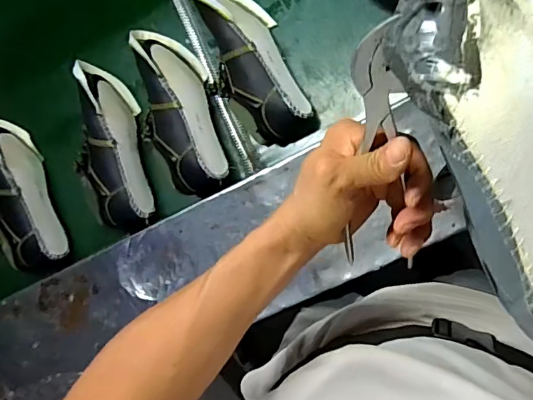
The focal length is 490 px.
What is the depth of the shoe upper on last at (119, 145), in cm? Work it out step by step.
Endpoints: (96, 66), (122, 230)
True size: about 30.0 cm
Size in pixels = sqrt((122 - 96)^2 + (230 - 66)^2) = 166 px
Distance = focal length * true size / size in pixels = 490 * 30.0 / 166 = 88.6 cm
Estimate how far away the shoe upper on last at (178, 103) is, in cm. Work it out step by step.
Endpoints: (158, 33), (198, 197)
True size: about 29.7 cm
Size in pixels = sqrt((198 - 158)^2 + (197 - 33)^2) = 169 px
Distance = focal length * true size / size in pixels = 490 * 29.7 / 169 = 86.1 cm
